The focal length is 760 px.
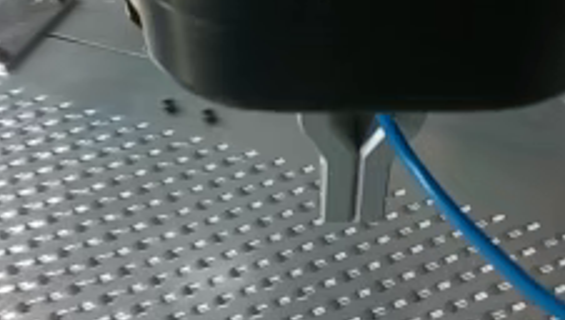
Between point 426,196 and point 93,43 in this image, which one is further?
point 93,43

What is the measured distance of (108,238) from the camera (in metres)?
0.450

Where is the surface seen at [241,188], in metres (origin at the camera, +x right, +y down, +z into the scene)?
(-0.026, 0.018, 0.472)

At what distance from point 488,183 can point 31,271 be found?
277mm

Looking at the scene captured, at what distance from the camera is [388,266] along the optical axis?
1.401 ft

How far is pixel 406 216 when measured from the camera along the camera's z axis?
0.452 metres

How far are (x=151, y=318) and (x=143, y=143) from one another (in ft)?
0.460

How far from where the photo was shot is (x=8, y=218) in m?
0.462

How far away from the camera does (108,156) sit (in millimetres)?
494

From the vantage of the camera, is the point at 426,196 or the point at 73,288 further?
the point at 426,196

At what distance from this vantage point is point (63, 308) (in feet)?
1.354

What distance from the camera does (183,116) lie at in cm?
52.0

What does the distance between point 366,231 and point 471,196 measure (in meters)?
0.071

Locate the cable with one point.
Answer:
(558, 306)

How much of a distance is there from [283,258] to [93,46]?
0.812 ft

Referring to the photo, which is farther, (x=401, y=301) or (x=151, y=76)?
(x=151, y=76)

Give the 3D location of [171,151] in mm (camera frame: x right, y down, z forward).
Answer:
(-73, -6, 499)

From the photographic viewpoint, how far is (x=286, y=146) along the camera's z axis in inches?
19.55
